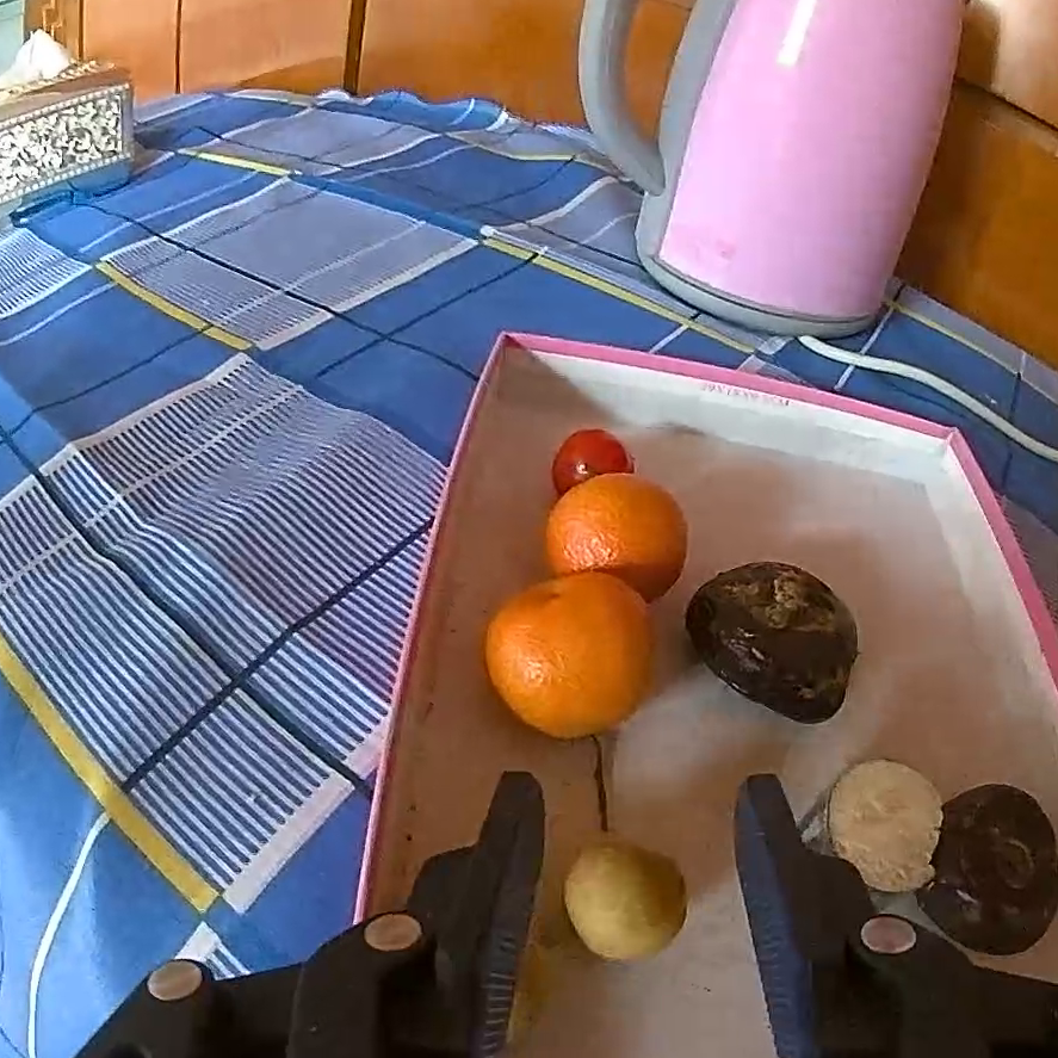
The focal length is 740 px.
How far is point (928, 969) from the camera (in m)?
0.068
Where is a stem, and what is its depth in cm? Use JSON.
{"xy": [602, 785], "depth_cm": 17.7}
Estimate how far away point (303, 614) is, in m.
0.191
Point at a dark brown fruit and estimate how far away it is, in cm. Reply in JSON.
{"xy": [772, 642], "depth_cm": 18.9}
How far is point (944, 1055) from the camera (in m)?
0.055
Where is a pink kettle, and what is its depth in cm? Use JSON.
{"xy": [796, 103], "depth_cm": 27.4}
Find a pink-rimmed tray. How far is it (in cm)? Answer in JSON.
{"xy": [920, 564], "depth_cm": 26.1}
